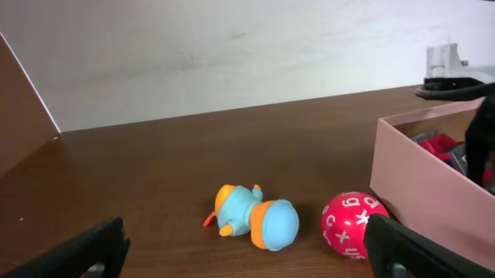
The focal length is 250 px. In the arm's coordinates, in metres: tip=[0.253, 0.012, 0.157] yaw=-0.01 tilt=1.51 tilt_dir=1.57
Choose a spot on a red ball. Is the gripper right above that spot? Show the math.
Red ball: at (348, 211)
Going straight down, the gripper lands: below the image
Offset right in the image ~ 0.080 m
Offset up in the image ~ 0.106 m
Image right, in the arm's axes = (cos(yaw), sin(yaw)) = (cos(-0.01), sin(-0.01)) = (1.000, -0.010)
Image up, in the arm's axes = (-sin(yaw), cos(yaw)) = (0.010, 1.000)
Move = offset right * image right + offset up * image up = 0.080 * (1.000, -0.010) + 0.106 * (0.010, 1.000) = (0.081, 0.105) m
Target = tip + move = (0.253, 0.012) + (0.081, 0.105) = (0.334, 0.117) m
Distance to move = sqrt(0.081**2 + 0.105**2) = 0.133 m
Lined up (within 0.02 m)? 0.133 >= 0.02, so no
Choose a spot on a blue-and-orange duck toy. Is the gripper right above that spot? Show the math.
Blue-and-orange duck toy: at (268, 218)
Going straight down, the gripper lands: below the image
Offset right in the image ~ 0.004 m
Offset up in the image ~ 0.114 m
Image right, in the arm's axes = (cos(yaw), sin(yaw)) = (cos(-0.01), sin(-0.01)) = (1.000, -0.010)
Image up, in the arm's axes = (-sin(yaw), cos(yaw)) = (0.010, 1.000)
Move = offset right * image right + offset up * image up = 0.004 * (1.000, -0.010) + 0.114 * (0.010, 1.000) = (0.005, 0.114) m
Target = tip + move = (0.253, 0.012) + (0.005, 0.114) = (0.258, 0.126) m
Distance to move = sqrt(0.005**2 + 0.114**2) = 0.114 m
Lined up (within 0.02 m)? 0.114 >= 0.02, so no
